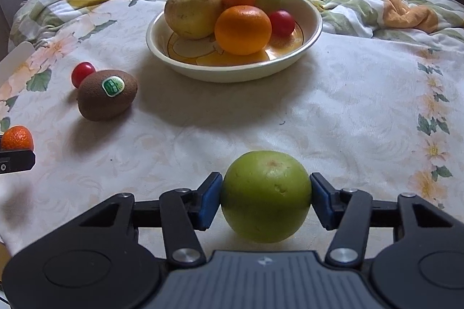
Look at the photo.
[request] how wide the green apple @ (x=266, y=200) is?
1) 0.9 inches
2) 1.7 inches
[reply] 2
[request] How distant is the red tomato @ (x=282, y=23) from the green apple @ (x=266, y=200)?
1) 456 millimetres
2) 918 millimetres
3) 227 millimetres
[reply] 3
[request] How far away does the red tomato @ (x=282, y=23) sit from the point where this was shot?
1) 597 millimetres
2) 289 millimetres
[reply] 2
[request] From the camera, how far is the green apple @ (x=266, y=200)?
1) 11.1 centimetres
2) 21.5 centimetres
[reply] 1
